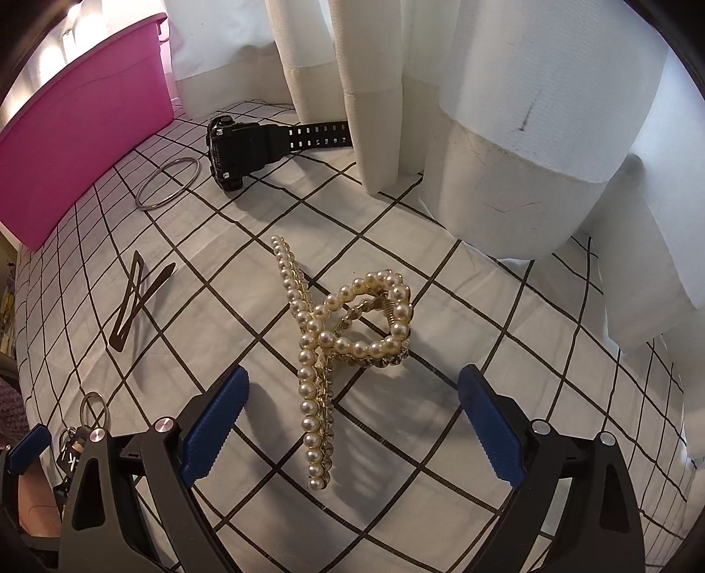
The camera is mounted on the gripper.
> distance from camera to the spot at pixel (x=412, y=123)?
Approx. 13.3 centimetres.
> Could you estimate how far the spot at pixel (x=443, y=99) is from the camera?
Approx. 9.8 centimetres.
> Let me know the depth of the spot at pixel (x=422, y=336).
Approx. 12.2 centimetres.
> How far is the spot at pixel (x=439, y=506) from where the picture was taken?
Approx. 8.5 centimetres.
